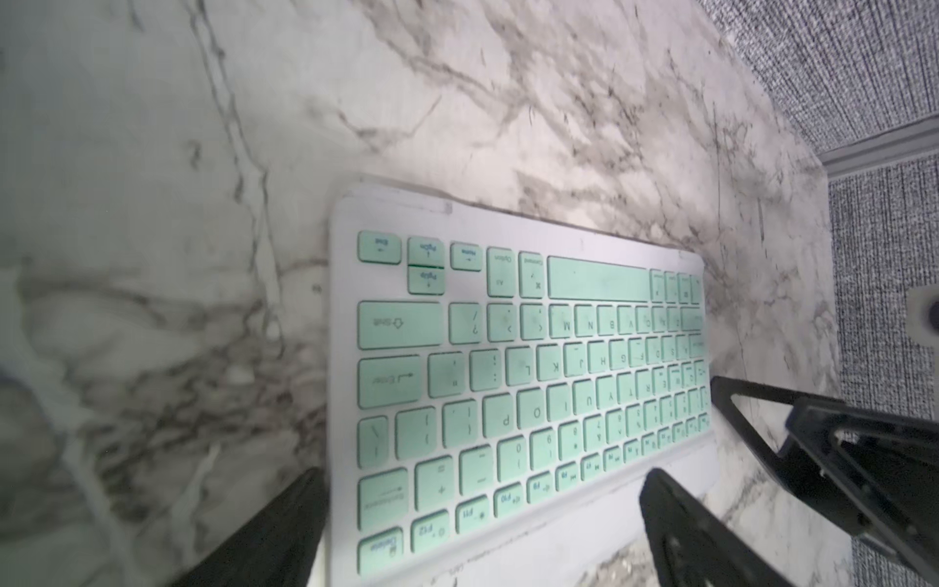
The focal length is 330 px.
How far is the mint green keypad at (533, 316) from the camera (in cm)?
14.1
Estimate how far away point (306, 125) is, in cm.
10.0
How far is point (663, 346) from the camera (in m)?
0.20
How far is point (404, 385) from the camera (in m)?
0.11
